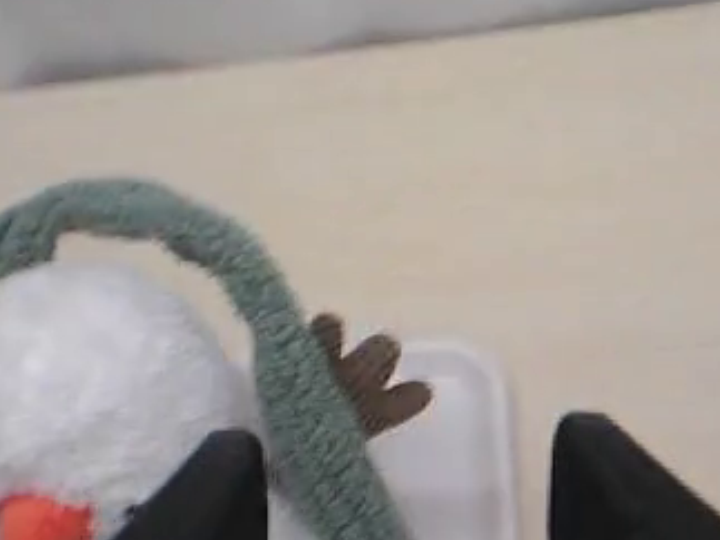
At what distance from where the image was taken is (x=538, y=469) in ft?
1.56

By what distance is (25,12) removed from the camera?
68.6 centimetres

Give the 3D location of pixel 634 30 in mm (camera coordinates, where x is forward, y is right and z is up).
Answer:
(630, 158, 138)

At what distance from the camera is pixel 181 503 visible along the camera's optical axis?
9.7cm

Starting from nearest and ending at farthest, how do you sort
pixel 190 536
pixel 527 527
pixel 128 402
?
1. pixel 190 536
2. pixel 128 402
3. pixel 527 527

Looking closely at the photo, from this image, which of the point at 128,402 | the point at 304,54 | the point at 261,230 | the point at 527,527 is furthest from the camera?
the point at 304,54

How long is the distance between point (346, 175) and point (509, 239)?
0.10 m

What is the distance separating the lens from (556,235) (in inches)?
21.66

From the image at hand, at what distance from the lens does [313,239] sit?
57.9 cm

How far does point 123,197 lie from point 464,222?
0.25 m

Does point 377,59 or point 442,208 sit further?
point 377,59

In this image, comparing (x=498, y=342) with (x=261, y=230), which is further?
(x=261, y=230)

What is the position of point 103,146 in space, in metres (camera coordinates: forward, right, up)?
(0.655, -0.153, 0.074)

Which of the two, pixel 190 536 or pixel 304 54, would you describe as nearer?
pixel 190 536

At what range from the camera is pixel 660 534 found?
8.9cm

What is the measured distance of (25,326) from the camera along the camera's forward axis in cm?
32.4

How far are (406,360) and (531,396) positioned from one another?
0.199 feet

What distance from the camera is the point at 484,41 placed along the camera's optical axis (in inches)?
25.51

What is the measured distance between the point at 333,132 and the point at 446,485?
232mm

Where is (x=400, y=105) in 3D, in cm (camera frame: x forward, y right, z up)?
(62.9, 2.3, 9.4)

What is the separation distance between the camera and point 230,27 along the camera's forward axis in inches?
27.26

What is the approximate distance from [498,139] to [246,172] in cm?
14.2

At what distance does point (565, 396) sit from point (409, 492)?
8.2 centimetres
